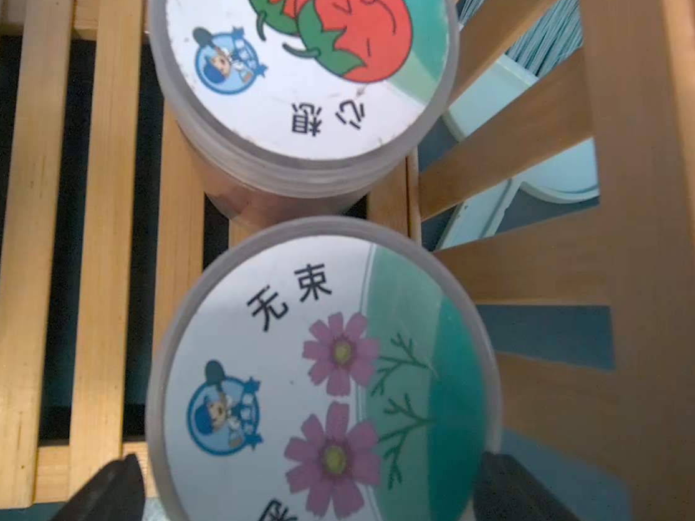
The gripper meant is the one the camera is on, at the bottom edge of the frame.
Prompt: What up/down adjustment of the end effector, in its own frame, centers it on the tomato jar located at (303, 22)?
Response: Shift 0.088 meters up.

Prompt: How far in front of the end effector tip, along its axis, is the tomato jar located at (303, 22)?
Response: Something like 0.061 meters.

